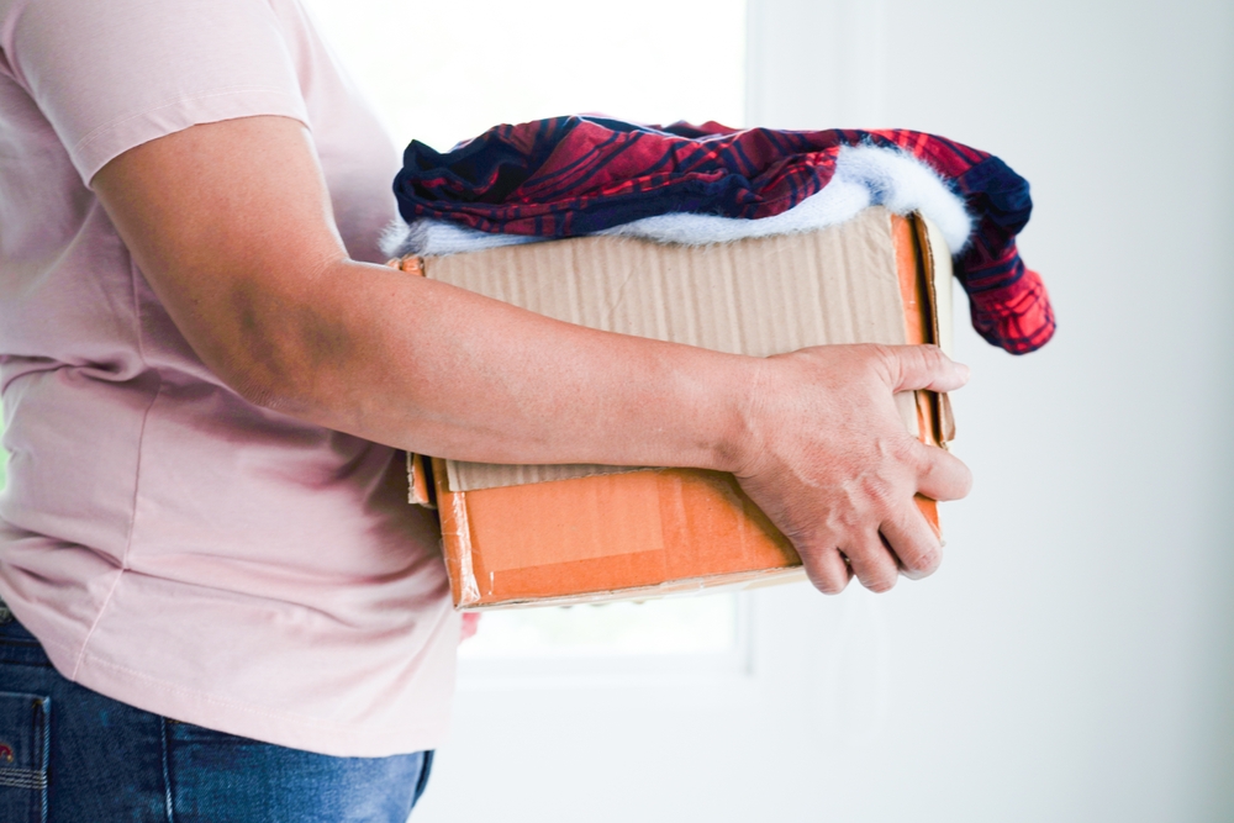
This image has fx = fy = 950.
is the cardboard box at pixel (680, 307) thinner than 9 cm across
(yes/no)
no
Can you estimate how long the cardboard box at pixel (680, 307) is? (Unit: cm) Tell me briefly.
31.0 cm or so.
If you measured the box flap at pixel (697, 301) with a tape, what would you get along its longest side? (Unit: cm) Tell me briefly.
That's around 24.7 cm.
